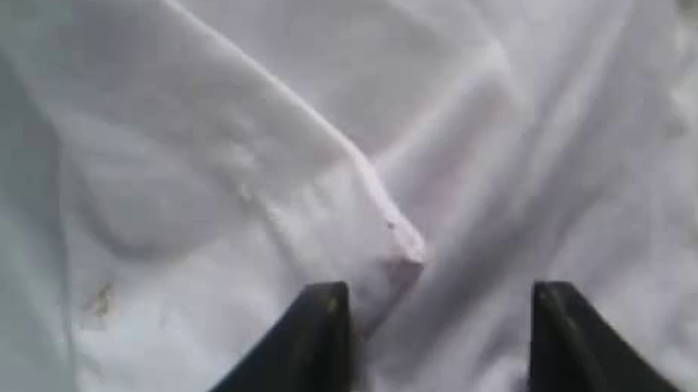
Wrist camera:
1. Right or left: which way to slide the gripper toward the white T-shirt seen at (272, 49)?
left
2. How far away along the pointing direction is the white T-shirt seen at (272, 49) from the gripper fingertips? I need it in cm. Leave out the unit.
2.9
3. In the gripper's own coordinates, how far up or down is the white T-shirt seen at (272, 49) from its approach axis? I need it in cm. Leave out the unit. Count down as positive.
-4.0
